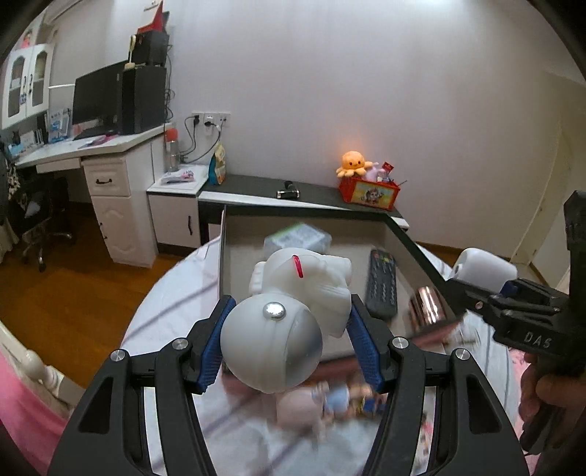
Judging from the image, how far is the spot at (307, 88) from the spot at (416, 120) in millimeters? Answer in JSON. Answer: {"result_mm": 739}
Where along the depth axis is the spot at (207, 338), counting from the camera in millimeters? Answer in JSON. Answer: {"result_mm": 77}
what depth is the spot at (278, 384) at
[millimeters] Answer in JSON. Answer: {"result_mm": 75}
The spot at (425, 154) is it farther from camera than the spot at (123, 253)? Answer in JSON. Answer: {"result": true}
